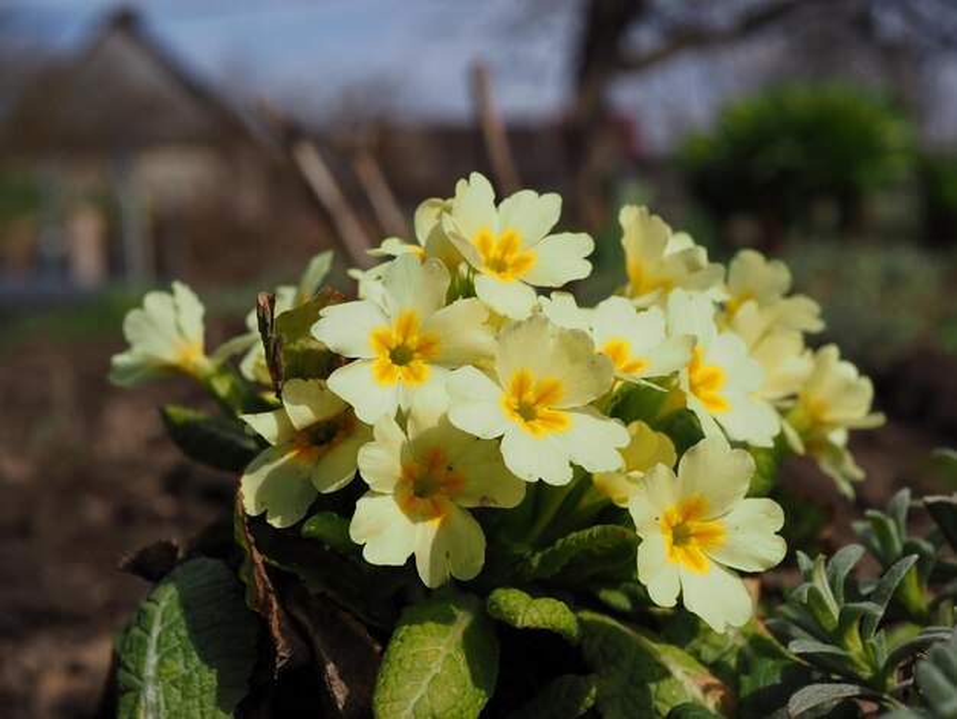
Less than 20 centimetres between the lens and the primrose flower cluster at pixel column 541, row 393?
No.

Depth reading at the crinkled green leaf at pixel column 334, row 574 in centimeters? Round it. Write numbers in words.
Thirty-five centimetres.

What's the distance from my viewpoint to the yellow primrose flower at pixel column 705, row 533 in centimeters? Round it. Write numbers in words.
Thirty-four centimetres.

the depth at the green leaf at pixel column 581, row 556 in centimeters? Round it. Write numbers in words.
Thirty-five centimetres.

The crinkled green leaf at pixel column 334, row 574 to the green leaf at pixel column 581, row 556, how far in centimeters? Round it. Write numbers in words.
Five centimetres.

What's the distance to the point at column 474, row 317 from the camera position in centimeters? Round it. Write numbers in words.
Thirty-four centimetres.

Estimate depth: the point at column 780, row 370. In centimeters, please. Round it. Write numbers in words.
Thirty-nine centimetres.

